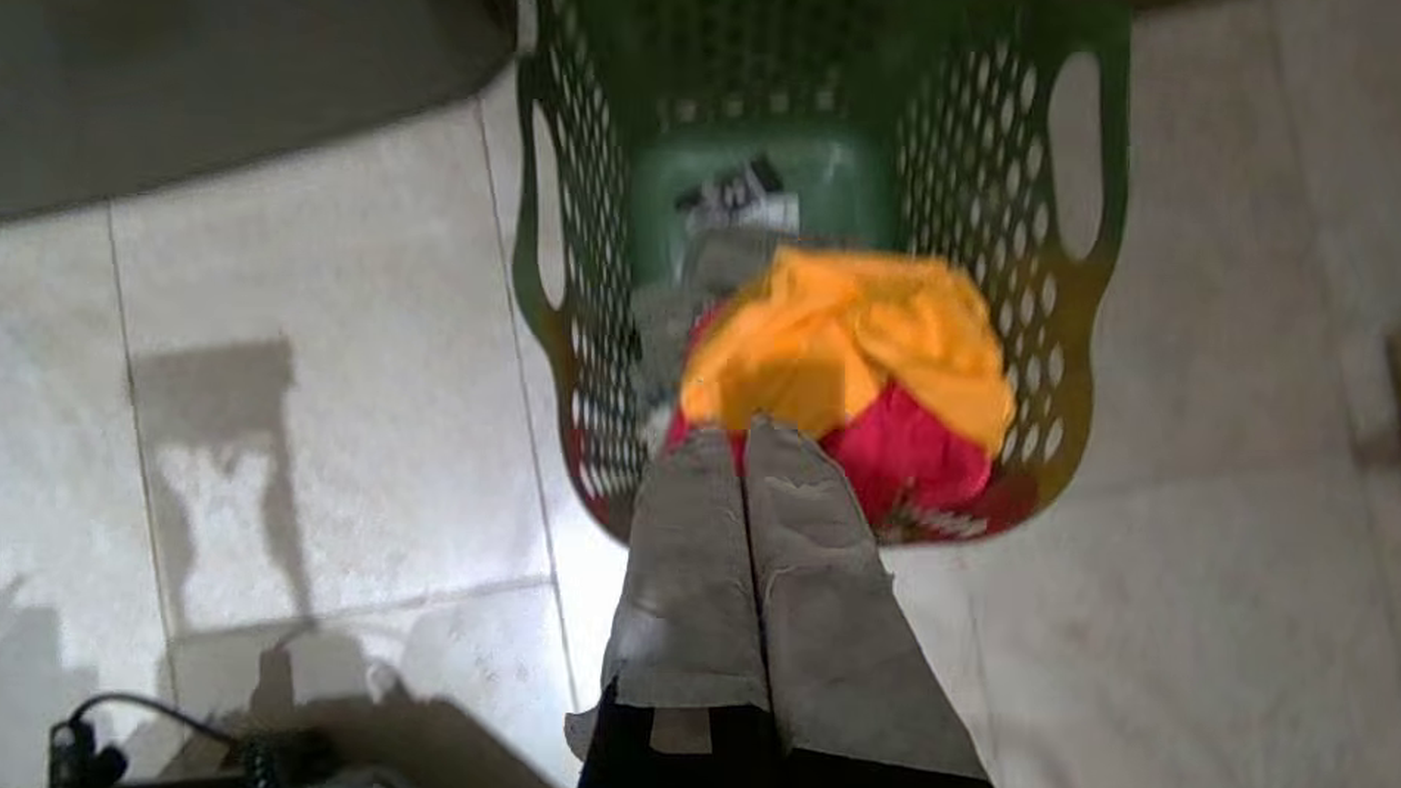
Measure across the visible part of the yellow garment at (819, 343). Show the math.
Physical size ≈ 18.5 cm
Opposite edges: (706, 333), (1000, 360)
Apparent size = √((1000 - 706)² + (360 - 333)²) = 295 px
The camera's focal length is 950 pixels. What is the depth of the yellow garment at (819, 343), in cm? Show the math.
Depth = focal length · physical size / apparent size = 950 · 18.5 / 295 = 59.6 cm
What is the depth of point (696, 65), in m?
0.72
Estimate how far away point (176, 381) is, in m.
0.83
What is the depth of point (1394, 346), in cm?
78.6
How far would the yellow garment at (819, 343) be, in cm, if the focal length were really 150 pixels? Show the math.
Depth = focal length · physical size / apparent size = 150 · 18.5 / 295 = 9.4 cm
